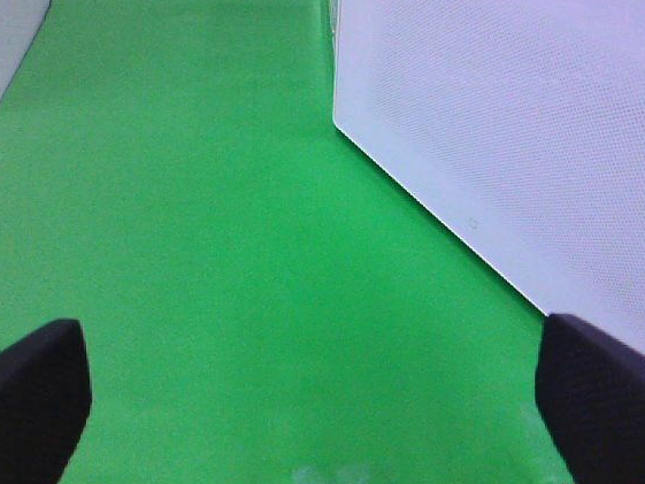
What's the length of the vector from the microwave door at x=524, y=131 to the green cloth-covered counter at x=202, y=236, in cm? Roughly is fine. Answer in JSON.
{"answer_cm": 26}
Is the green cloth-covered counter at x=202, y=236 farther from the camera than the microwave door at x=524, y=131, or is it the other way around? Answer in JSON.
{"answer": "green cloth-covered counter"}
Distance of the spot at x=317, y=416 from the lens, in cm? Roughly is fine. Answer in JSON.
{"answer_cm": 37}
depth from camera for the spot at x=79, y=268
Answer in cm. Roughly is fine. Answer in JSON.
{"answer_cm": 44}
